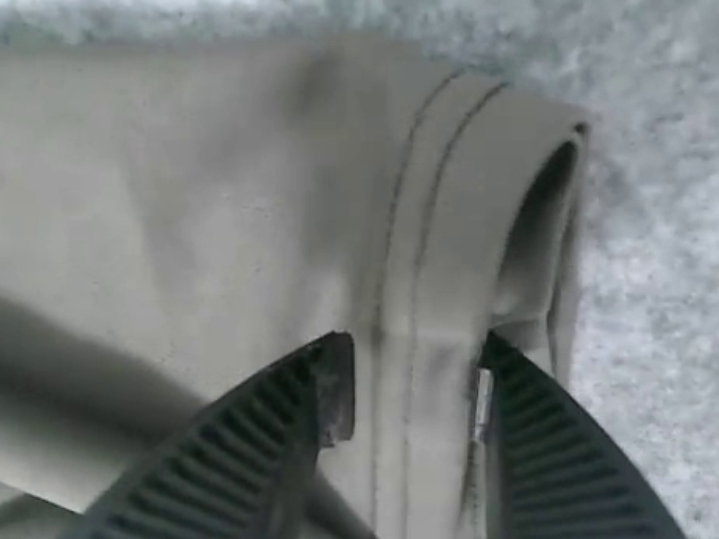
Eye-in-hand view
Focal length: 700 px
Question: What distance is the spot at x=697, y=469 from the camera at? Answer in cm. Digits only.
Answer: 16.1

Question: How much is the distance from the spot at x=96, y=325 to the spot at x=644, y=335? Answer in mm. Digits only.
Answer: 108

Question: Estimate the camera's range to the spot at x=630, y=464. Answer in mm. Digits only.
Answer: 93

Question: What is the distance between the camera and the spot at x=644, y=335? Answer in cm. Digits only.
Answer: 14.1

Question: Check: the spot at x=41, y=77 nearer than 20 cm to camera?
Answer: Yes

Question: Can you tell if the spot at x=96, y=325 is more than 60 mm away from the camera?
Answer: Yes

